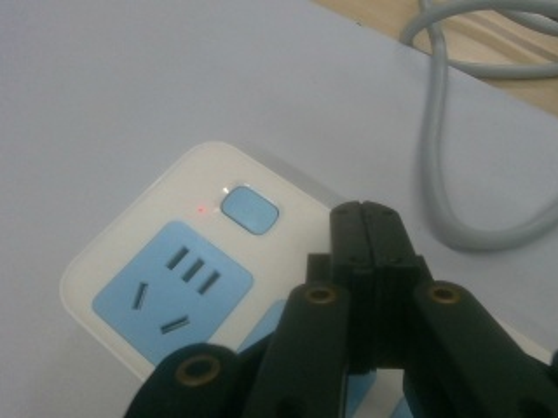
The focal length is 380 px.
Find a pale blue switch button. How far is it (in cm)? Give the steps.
Pixel: (246, 208)
Edges: (241, 223), (259, 196)
Apparent size = sqrt((259 - 241)^2 + (223 - 196)^2) = 32 px
Physical size: about 1.1 cm
Depth = focal length * physical size / apparent size = 380 * 1.1 / 32 = 13.1 cm
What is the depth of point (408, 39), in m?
0.193
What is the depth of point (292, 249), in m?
0.115
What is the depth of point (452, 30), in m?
0.233
